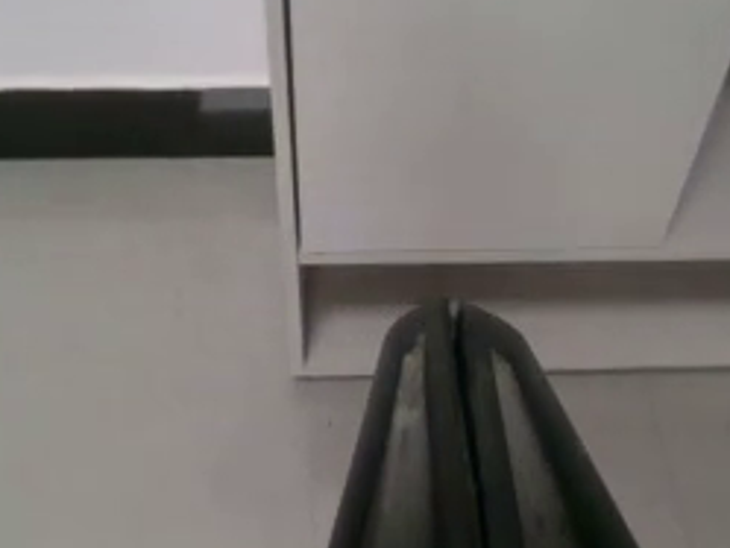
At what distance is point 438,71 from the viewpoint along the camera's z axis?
0.456m

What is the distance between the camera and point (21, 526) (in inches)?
21.72

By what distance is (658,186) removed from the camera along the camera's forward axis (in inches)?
20.44

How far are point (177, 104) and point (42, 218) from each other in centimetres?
13.1

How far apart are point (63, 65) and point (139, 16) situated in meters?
0.071

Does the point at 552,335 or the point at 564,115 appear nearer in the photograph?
the point at 564,115

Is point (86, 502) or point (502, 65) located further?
point (86, 502)

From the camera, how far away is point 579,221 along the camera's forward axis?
53.3 centimetres

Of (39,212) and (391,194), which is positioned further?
(39,212)

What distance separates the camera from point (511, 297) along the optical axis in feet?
2.133

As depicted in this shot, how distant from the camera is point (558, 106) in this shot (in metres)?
0.475

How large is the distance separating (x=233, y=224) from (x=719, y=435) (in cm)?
37.4

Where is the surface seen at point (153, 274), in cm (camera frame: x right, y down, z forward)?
(-15.1, 0.2, 68.4)

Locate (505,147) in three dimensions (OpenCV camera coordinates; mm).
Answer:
(70, -62, 491)

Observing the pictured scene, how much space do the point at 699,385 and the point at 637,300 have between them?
0.072 m

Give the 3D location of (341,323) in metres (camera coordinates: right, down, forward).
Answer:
(-0.017, 0.035, 0.638)

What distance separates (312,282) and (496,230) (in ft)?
0.495

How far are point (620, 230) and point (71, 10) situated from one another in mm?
402

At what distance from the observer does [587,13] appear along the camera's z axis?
440 millimetres

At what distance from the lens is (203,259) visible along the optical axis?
693 mm

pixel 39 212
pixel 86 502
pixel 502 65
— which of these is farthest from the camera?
pixel 39 212

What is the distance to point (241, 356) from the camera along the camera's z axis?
64.2cm

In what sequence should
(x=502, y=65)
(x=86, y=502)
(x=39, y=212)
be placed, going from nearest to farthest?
(x=502, y=65) < (x=86, y=502) < (x=39, y=212)
